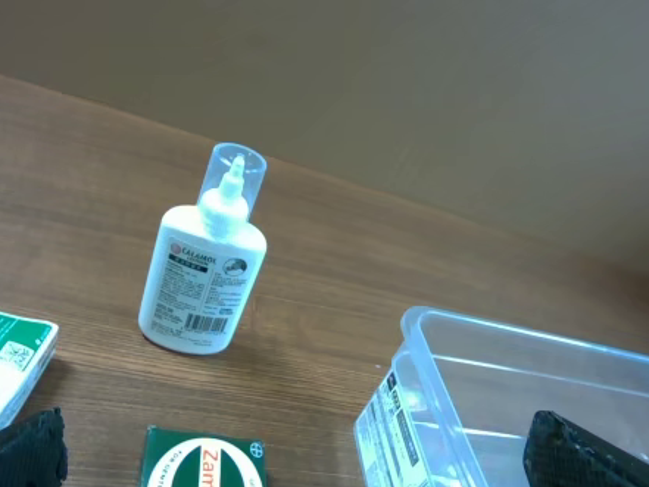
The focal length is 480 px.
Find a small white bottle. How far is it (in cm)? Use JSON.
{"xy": [211, 247], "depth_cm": 26.3}
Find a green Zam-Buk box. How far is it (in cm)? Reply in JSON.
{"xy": [203, 484], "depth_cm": 22.2}
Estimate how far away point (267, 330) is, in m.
0.361
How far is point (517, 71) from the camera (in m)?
0.570
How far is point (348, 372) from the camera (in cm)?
35.8
